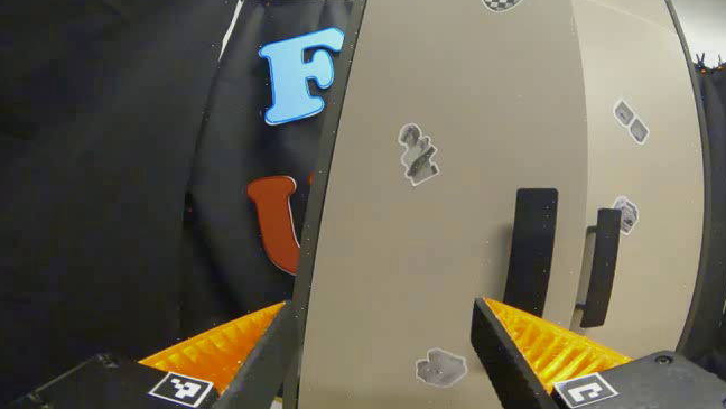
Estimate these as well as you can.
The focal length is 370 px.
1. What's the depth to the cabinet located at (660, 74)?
approximately 33.2 cm
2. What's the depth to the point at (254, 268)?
approximately 102.6 cm
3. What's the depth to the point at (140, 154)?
approximately 77.0 cm
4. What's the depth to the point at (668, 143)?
approximately 32.7 cm
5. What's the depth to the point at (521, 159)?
approximately 27.0 cm
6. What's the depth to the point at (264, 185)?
approximately 103.9 cm
